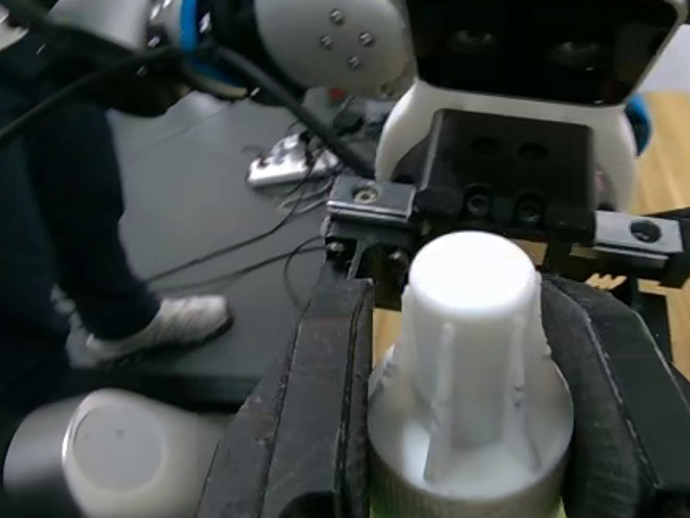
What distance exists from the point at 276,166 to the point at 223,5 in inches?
44.21

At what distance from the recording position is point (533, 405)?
2.90 inches

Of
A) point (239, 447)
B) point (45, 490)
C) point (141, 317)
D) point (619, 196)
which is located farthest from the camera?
point (141, 317)

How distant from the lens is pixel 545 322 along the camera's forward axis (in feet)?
0.291

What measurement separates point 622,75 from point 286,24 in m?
0.146

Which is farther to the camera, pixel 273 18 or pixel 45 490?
pixel 45 490

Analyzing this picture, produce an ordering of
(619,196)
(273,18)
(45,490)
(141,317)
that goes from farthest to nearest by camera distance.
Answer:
(141,317)
(45,490)
(273,18)
(619,196)

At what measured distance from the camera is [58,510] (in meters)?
0.353

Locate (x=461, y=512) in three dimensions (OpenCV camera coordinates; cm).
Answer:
(1.4, 3.0, 7.3)

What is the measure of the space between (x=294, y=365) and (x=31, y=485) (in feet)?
1.129

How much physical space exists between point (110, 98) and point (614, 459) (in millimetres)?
271

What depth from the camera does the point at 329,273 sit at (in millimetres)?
134

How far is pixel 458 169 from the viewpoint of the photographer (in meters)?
0.130

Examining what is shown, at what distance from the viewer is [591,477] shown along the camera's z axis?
0.069 m

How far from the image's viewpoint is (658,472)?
0.057 m

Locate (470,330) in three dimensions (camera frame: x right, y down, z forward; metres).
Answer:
(0.014, 0.008, 0.068)

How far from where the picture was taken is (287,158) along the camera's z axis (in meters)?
1.366

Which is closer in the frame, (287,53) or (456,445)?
(456,445)

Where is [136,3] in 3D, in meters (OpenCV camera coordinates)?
(-0.086, -0.106, 0.261)

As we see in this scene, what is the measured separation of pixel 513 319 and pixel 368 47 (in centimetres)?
17.1

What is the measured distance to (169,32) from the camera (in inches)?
10.26

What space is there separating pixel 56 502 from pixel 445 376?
0.348m
